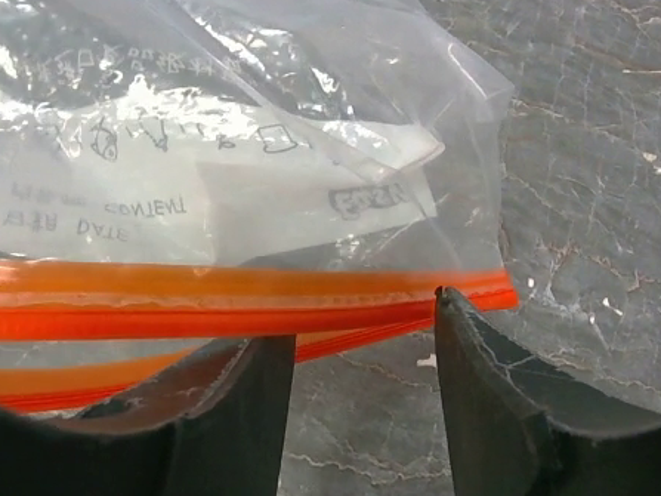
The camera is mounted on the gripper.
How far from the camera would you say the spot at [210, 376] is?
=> around 0.090 metres
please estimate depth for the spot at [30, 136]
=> around 0.216 metres
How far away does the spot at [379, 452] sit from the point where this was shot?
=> around 0.193 metres
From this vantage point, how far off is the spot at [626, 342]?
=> around 0.215 metres
